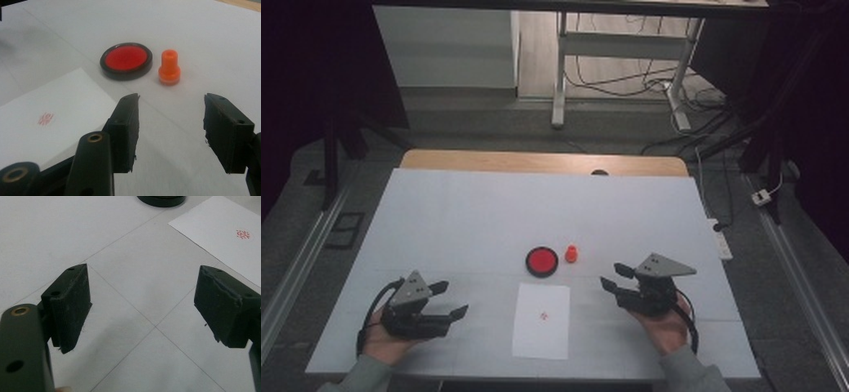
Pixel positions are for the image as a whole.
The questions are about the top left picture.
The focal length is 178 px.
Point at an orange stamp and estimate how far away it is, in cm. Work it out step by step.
Location: (170, 69)
Edges: (169, 49), (169, 85)
Size in the image = 85 - 49 = 36 px
Real size ≈ 4.1 cm
Distance from the camera = focal length · real size / size in the image = 178 · 4.1 / 36 = 20.3 cm
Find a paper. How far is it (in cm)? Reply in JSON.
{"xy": [45, 118], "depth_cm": 18.8}
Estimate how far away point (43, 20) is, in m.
0.352
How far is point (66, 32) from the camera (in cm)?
31.5
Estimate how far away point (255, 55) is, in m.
0.242
